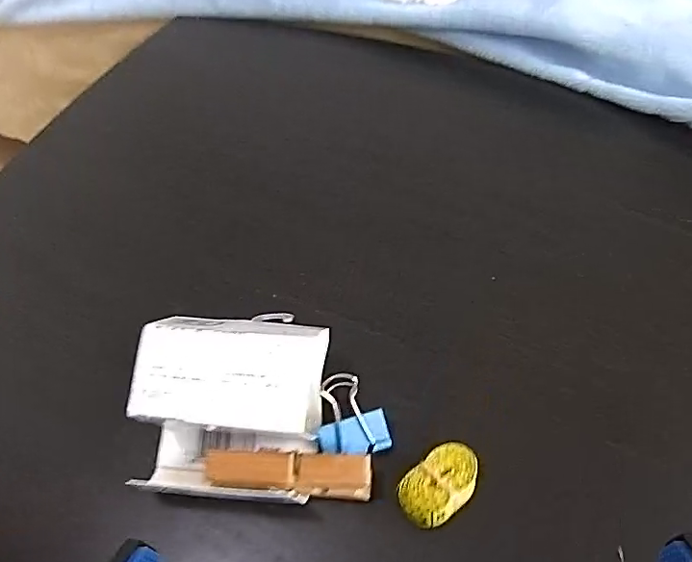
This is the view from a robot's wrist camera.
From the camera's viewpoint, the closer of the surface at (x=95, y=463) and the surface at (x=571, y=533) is the surface at (x=571, y=533).
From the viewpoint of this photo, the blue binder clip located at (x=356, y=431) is 21.0 cm away.
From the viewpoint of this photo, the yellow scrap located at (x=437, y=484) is 19.0 cm away.
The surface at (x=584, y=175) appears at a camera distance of 29.2 cm.
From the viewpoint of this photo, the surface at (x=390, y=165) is 31.1 cm away.
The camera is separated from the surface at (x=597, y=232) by 26.8 cm.
